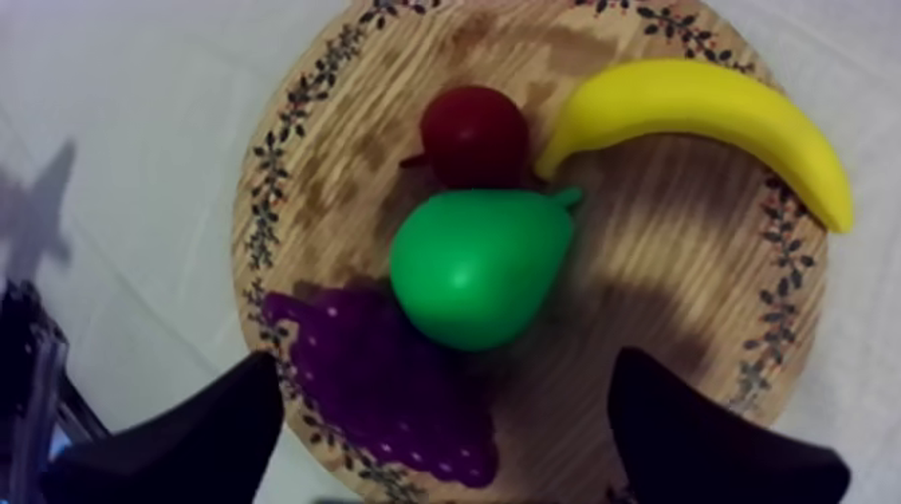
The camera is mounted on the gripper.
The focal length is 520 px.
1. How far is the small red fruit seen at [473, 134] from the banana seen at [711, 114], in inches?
4.0 inches.
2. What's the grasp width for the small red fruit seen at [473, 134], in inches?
1.9 inches.
